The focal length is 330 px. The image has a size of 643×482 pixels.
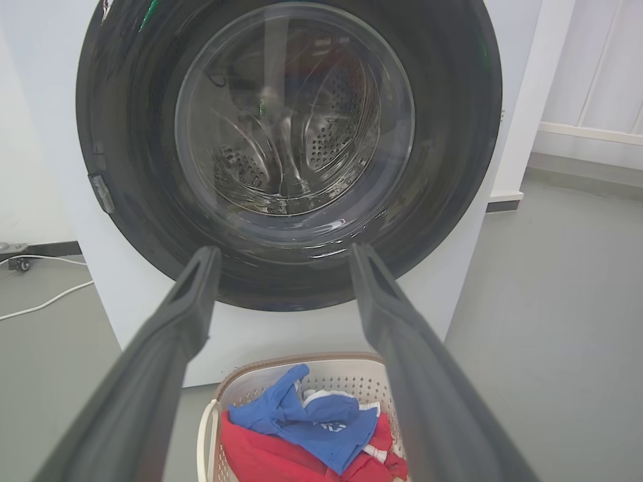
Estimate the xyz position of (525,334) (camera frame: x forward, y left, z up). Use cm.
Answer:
(78.7, -47.0, -21.7)

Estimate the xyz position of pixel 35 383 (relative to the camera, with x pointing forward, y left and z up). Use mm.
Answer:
(631, 597, -299)

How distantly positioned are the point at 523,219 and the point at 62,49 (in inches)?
54.43

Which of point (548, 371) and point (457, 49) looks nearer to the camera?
point (457, 49)

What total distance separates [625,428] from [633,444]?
0.03 meters

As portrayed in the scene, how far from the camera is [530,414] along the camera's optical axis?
2.035 ft

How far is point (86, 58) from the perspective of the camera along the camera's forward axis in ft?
0.97

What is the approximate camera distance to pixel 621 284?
0.93 meters

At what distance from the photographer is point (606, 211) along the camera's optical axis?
1.30 metres

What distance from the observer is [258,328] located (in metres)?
0.56

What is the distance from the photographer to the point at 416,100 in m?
0.40

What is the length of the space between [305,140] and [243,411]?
37.7 cm

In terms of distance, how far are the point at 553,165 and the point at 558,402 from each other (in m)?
1.33

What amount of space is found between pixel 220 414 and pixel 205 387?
7.72 inches

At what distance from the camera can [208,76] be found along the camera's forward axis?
0.37 metres

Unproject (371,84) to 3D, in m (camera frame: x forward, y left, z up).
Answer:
(0.407, -0.061, 0.196)

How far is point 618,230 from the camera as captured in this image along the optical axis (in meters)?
1.17

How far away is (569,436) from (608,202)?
1.17m

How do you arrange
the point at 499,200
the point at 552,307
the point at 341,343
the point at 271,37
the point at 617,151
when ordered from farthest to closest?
1. the point at 617,151
2. the point at 499,200
3. the point at 552,307
4. the point at 341,343
5. the point at 271,37

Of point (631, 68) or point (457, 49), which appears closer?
point (457, 49)

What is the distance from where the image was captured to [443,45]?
1.167ft

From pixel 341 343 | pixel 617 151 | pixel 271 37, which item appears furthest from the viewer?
pixel 617 151
